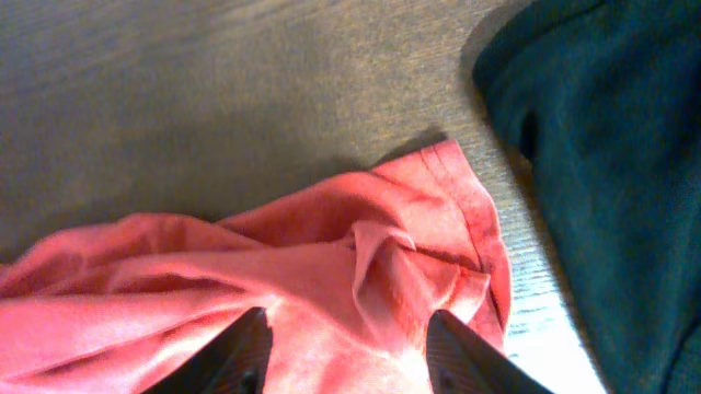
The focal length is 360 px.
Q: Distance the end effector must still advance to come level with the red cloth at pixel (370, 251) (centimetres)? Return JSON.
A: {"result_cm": 4.1}
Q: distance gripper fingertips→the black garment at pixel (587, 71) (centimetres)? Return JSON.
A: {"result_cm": 12.8}
